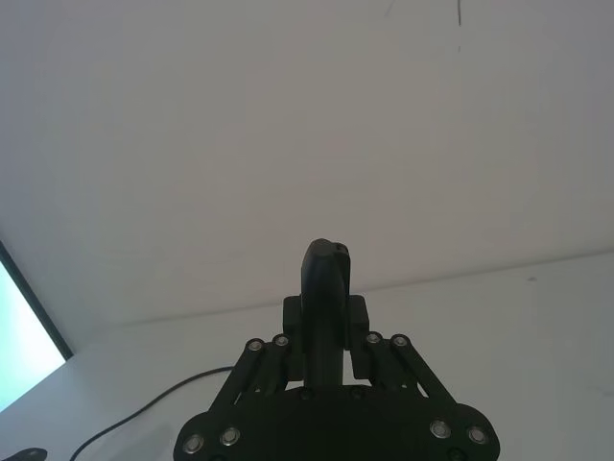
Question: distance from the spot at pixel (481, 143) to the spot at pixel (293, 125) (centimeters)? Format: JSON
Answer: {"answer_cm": 24}

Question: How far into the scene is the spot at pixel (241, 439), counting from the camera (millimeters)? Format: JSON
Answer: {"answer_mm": 96}

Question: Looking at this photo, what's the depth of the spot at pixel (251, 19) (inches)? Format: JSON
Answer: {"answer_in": 18}

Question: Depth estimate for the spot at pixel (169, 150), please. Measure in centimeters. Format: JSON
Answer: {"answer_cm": 54}

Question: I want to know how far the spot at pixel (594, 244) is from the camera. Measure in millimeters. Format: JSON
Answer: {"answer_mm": 494}

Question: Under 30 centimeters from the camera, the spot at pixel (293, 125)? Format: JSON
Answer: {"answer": false}

